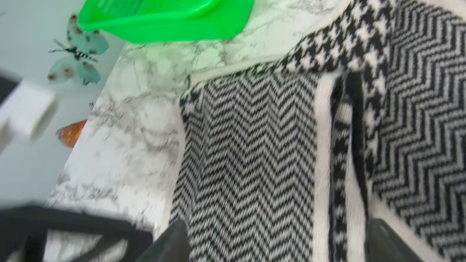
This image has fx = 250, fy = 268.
fingertip-to-basket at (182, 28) displacement	14.1 cm to the left, 0.2 cm up and 32.6 cm forward
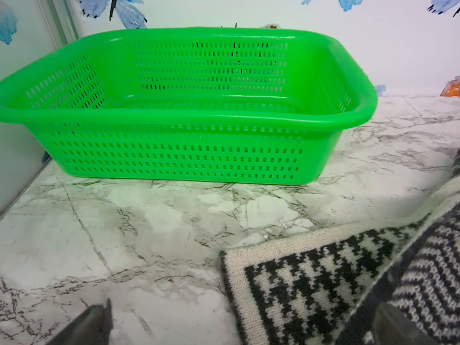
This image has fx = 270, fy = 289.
fingertip-to-basket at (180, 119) displacement	4.4 cm to the left, 1.8 cm up and 14.7 cm forward
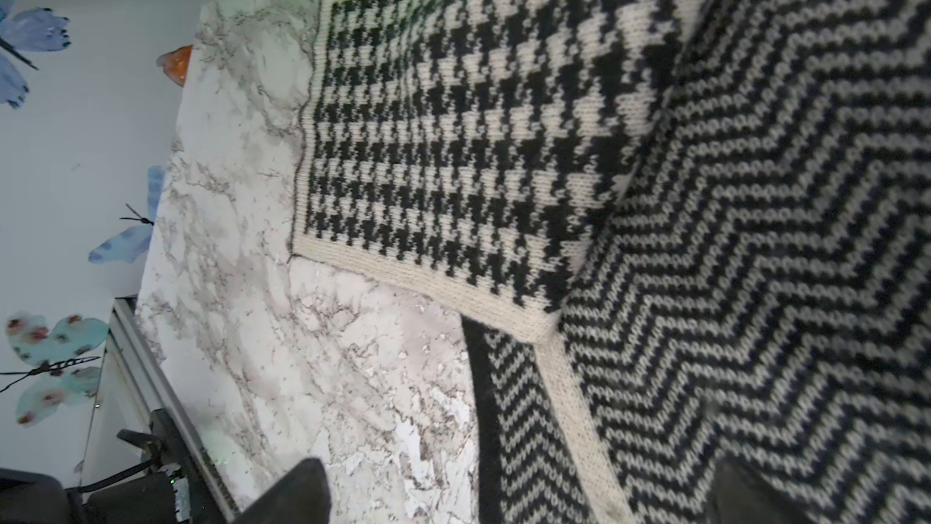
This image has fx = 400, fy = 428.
fingertip-to-flat chevron scarf at (830, 211) displacement	10.4 cm to the right, 4.2 cm up and 6.1 cm forward
